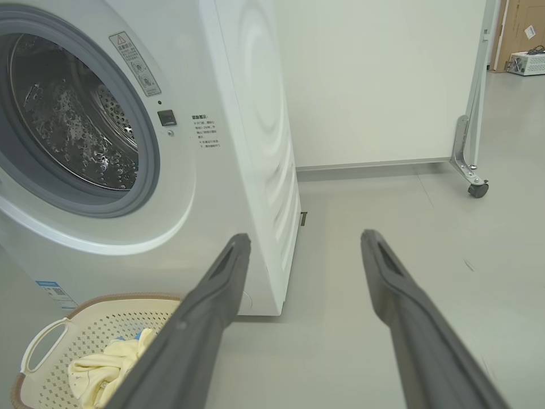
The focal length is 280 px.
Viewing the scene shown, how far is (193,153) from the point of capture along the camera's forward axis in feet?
1.389

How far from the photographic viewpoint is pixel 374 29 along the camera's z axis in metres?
0.811

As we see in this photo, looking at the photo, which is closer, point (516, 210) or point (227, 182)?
point (227, 182)

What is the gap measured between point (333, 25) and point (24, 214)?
89.1 centimetres

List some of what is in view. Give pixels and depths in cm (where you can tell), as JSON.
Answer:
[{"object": "cream basket", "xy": [51, 341]}, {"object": "white panel wall", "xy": [387, 79], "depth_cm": 88.3}, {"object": "white washing machine", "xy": [250, 142], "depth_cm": 46.0}, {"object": "caster wheel", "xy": [478, 188], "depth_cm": 85.9}]

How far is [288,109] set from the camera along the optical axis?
0.978 metres

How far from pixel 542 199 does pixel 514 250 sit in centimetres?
30.1

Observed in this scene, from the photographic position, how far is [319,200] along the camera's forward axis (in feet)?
3.382

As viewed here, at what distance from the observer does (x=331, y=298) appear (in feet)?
2.175

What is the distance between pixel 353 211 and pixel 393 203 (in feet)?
0.471

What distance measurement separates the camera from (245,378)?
55.2cm

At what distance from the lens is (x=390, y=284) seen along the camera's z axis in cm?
8.2

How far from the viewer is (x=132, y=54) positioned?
0.378 metres

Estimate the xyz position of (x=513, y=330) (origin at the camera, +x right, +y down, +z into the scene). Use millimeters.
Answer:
(480, 253, 505)

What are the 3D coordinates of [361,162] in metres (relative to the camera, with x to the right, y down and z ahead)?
(0.342, -0.159, 1.057)

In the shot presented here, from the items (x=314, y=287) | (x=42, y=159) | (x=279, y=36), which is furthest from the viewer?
(x=279, y=36)

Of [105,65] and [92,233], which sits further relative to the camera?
[92,233]

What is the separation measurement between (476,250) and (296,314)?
0.504 meters
